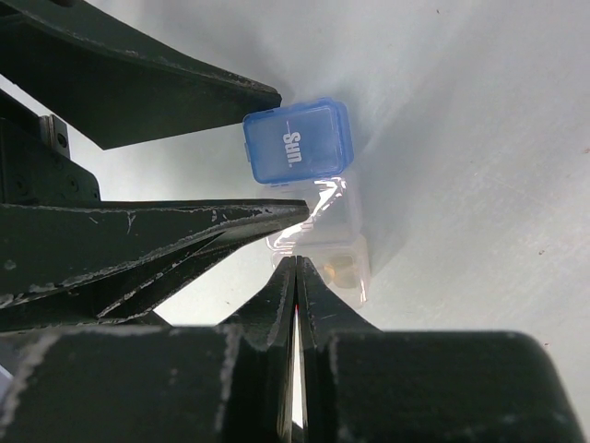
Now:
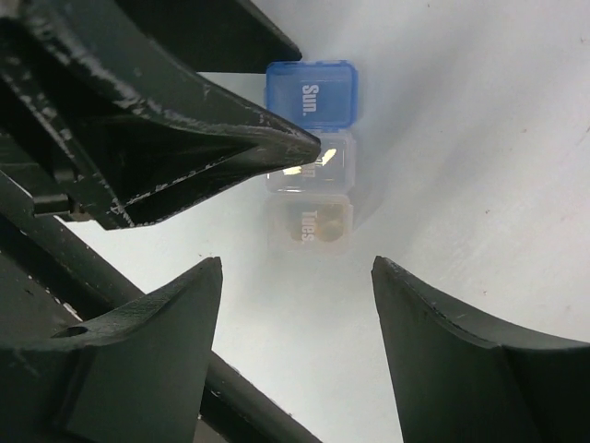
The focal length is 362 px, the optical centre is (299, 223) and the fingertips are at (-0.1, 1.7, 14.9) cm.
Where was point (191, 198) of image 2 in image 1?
[176, 284]
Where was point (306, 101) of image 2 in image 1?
[289, 151]
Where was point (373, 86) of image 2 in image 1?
[372, 118]
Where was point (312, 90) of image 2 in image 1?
[294, 139]
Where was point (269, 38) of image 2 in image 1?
[235, 94]
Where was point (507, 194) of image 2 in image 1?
[568, 231]
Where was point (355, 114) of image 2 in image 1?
[350, 156]
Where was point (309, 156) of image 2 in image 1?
[295, 220]
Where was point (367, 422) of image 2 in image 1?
out of view
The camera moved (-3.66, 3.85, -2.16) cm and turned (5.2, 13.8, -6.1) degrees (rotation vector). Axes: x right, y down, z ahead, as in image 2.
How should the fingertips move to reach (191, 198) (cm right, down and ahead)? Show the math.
Match in image 1: (176, 284)
Lens distortion: small
Without the rotation = (176, 284) rotated by (-5.2, -13.8, 6.1) degrees = (55, 308)
Disparity in x = 55 - 191 = -136 px
Pixels from centre = 55 - 299 = -244 px
Depth = (focal length * move right - pixels from centre * move ahead) / disparity = (362 * (-3.66) - (-244) * (-2.16)) / (-136) = (-1324.92 - 527.04) / (-136) = -1851.96 / (-136) = 13.6 cm
Right of the camera = (x - centre x) * depth / focal length = (191 - 299) * 13.6 / 362 = -4.1 cm
Down from the camera = (y - centre y) * depth / focal length = (198 - 223) * 13.6 / 362 = -0.9 cm
From the fingertips = (right, down, depth) - fingertips = (-4.1, -0.9, 13.6) - (-0.1, 1.7, 14.9) = (-4.0, -2.6, -1.3) cm
Between the fingers? no
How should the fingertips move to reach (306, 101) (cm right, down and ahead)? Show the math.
Match in image 1: (289, 151)
Lens distortion: small
Without the rotation = (289, 151) rotated by (-5.2, -13.8, 6.1) degrees = (207, 177)
Disparity in x = 207 - 306 = -99 px
Pixels from centre = 207 - 299 = -92 px
Depth = (focal length * move right - pixels from centre * move ahead) / disparity = (362 * (-3.66) - (-92) * (-2.16)) / (-99) = (-1324.92 - 198.72) / (-99) = -1523.64 / (-99) = 15.4 cm
Right of the camera = (x - centre x) * depth / focal length = (306 - 299) * 15.4 / 362 = 0.3 cm
Down from the camera = (y - centre y) * depth / focal length = (101 - 223) * 15.4 / 362 = -5.2 cm
From the fingertips = (right, down, depth) - fingertips = (0.3, -5.2, 15.4) - (-0.1, 1.7, 14.9) = (0.4, -6.9, 0.5) cm
Between the fingers? no
